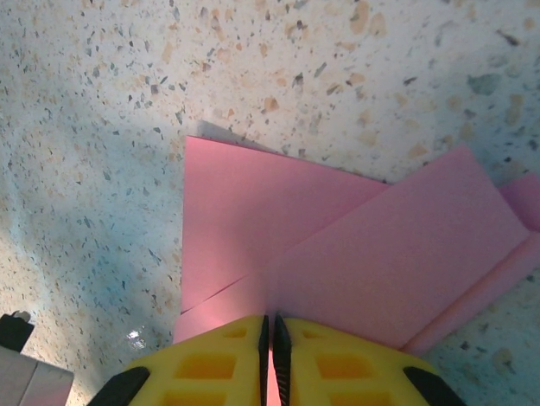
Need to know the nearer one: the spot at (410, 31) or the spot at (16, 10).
the spot at (410, 31)
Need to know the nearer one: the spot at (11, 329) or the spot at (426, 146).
the spot at (426, 146)
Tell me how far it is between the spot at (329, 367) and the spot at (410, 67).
6.2 centimeters
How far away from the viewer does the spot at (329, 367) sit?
7.1 centimeters
